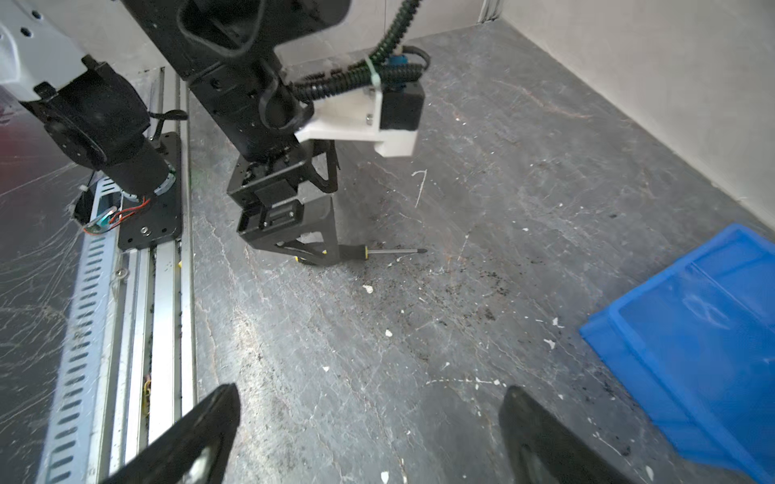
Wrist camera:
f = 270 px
To line the gripper up with the blue bin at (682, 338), it needs to move 32 cm to the right.
The photo places the blue bin at a depth of 28 cm.
